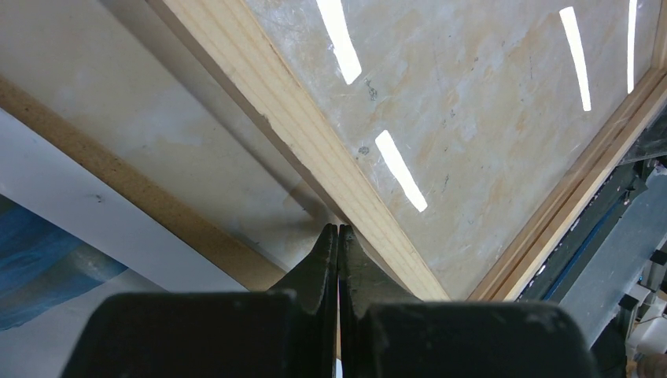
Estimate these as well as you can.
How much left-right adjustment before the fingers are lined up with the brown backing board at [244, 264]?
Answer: left by 3.7 cm
